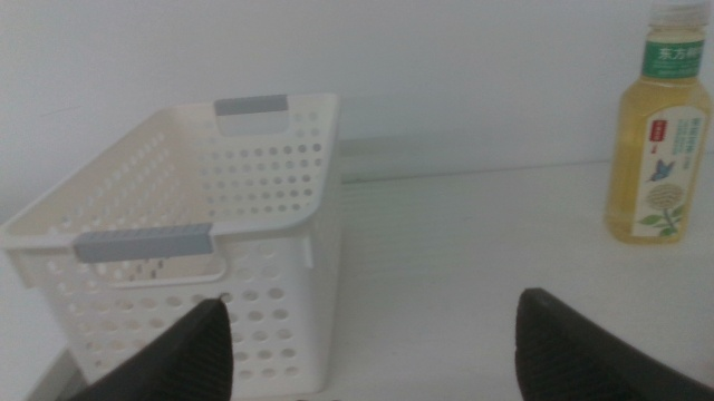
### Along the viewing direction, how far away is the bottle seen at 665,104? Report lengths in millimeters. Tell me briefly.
Roughly 402 millimetres from the viewpoint.

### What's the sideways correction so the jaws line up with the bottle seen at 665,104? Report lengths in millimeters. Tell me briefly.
Probably 241 millimetres right.

